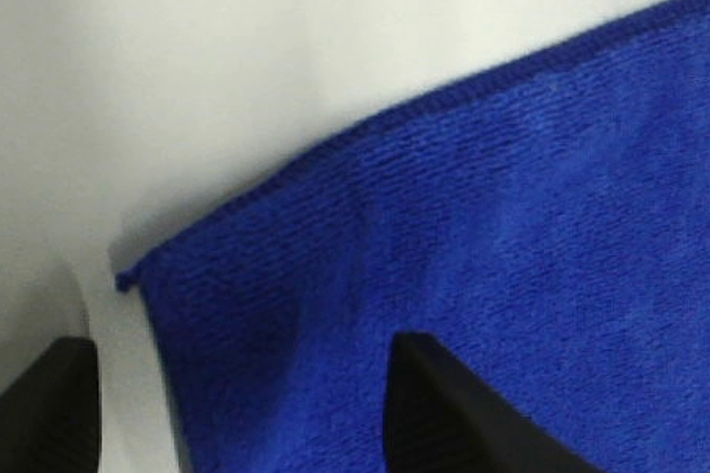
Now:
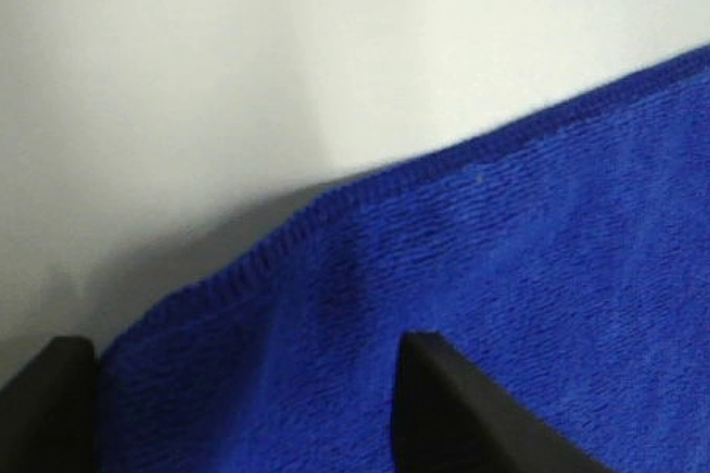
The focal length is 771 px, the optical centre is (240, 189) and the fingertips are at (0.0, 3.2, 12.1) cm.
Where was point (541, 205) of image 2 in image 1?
[614, 117]
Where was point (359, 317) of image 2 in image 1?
[433, 225]
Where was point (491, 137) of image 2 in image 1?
[562, 47]
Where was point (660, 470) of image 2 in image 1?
out of view
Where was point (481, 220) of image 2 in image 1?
[556, 130]
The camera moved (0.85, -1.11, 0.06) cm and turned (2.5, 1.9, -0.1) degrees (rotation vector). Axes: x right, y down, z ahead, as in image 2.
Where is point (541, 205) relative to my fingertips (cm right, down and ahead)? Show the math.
Match in image 1: (614, 117)
Lens distortion: small
Corrected for the turn = (614, 117) rotated by (-2.5, -1.9, 0.1) degrees = (582, 152)
Disparity in y = 152 − 205 = -53 px
Pixels from centre = 152 − 189 = -37 px
Depth = (focal length × move down − pixels from centre × move ahead) / disparity = (771 × (-1.11) − (-37) × 0.06) / (-53) = (-855.81 − (-2.22)) / (-53) = -853.59 / (-53) = 16.1 cm
Right of the camera = (x − centre x) × depth / focal length = (541 − 240) × 16.1 / 771 = 6.3 cm
Down from the camera = (y − centre y) × depth / focal length = (205 − 189) × 16.1 / 771 = 0.3 cm
Offset = (right, down, depth) − fingertips = (6.3, 0.3, 16.1) − (0.0, 3.2, 12.1) = (6.3, -2.9, 4.0) cm
Would closing now pinch that exact spot? no
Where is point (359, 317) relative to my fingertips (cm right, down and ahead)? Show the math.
Match in image 1: (433, 225)
Lens distortion: small
Corrected for the turn = (433, 225) rotated by (-2.5, -1.9, 0.1) degrees = (406, 259)
Disparity in y = 259 − 317 = -58 px
Pixels from centre = 259 − 189 = 70 px
Depth = (focal length × move down − pixels from centre × move ahead) / disparity = (771 × (-1.11) − 70 × 0.06) / (-58) = (-855.81 − 4.2) / (-58) = -860.01 / (-58) = 14.8 cm
Right of the camera = (x − centre x) × depth / focal length = (359 − 240) × 14.8 / 771 = 2.3 cm
Down from the camera = (y − centre y) × depth / focal length = (317 − 189) × 14.8 / 771 = 2.5 cm
Offset = (right, down, depth) − fingertips = (2.3, 2.5, 14.8) − (0.0, 3.2, 12.1) = (2.3, -0.7, 2.7) cm
Would closing now pinch that exact spot? no
